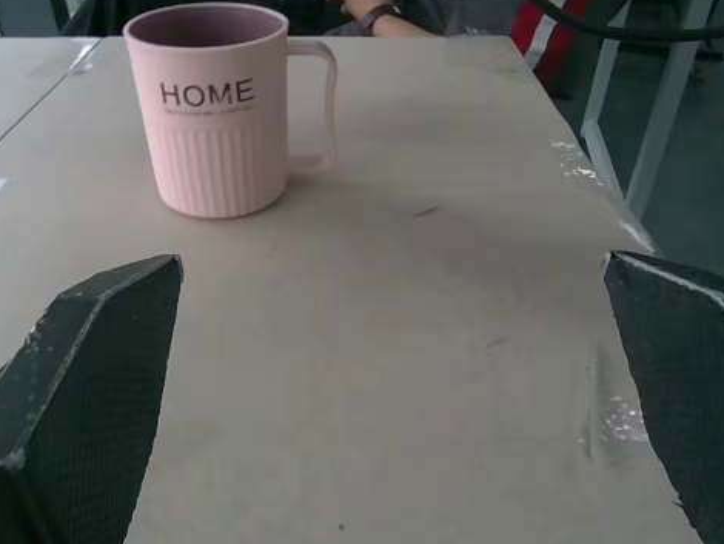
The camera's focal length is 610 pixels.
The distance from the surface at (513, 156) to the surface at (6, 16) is 0.857 m.
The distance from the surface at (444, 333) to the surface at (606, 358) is 0.072 m.
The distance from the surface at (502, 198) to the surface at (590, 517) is 0.208 m.
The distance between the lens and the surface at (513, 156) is 0.421 m.
